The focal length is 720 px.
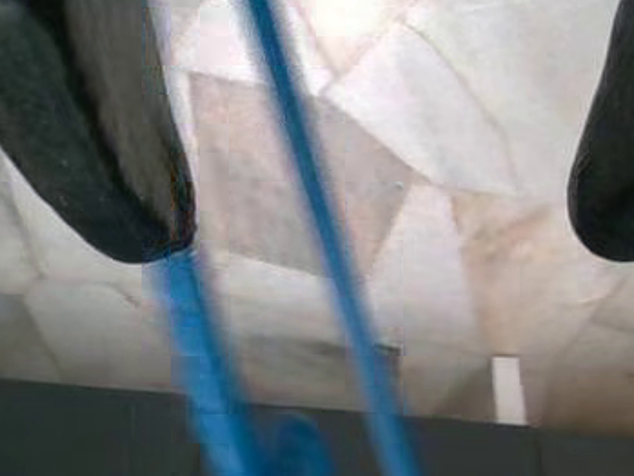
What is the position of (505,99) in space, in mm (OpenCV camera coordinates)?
(205, -150, 777)

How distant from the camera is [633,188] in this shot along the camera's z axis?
0.08 m

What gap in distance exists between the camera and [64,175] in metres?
0.07

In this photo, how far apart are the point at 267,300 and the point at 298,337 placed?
7.7 cm

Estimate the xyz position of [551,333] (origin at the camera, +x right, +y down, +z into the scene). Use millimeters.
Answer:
(317, 128, 949)

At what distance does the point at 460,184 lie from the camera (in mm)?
842

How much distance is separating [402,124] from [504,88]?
0.382 feet

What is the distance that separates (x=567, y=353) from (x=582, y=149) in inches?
36.89

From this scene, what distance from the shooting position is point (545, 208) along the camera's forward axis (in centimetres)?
84.4

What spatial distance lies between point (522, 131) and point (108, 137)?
0.78 m

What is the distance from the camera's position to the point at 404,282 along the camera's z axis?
930 mm

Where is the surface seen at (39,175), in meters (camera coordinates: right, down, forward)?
(-0.027, -0.006, 0.072)

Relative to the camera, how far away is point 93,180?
7.3cm

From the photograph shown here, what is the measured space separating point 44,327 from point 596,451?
0.77 metres

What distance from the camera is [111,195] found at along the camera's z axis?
0.08 meters

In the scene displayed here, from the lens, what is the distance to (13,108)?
0.207 feet

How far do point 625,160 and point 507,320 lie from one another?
0.90 m

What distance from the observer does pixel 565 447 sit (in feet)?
2.42
